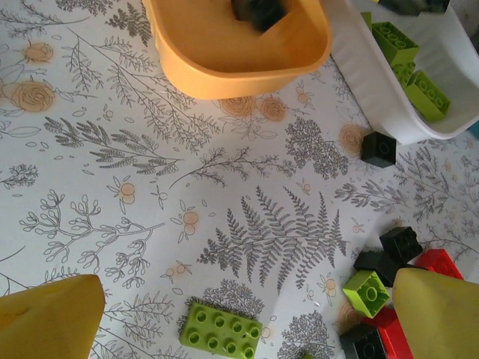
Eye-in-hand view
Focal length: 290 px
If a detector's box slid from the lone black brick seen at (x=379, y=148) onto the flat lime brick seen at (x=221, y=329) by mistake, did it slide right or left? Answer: Left
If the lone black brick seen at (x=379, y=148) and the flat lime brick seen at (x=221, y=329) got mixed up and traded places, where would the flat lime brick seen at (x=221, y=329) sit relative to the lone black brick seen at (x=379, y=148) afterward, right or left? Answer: Right
